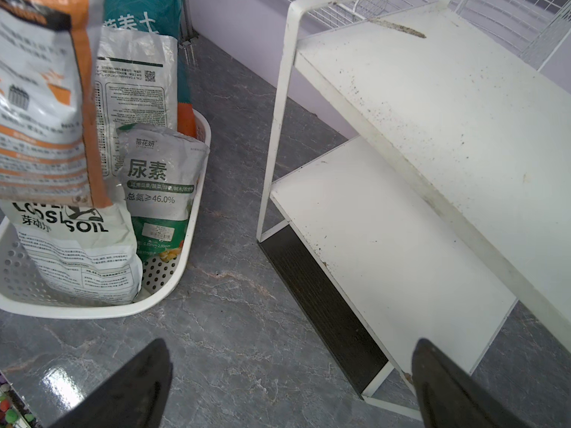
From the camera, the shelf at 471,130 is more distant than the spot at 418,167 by 0.024 metres.
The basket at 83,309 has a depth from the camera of 0.303 metres.
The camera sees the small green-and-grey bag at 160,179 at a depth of 0.334 metres.
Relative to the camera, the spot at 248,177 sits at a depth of 0.537 metres.
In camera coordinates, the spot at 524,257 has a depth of 0.126 metres.
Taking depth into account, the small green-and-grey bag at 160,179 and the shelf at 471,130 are 0.334 metres apart.
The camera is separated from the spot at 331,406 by 0.379 metres.
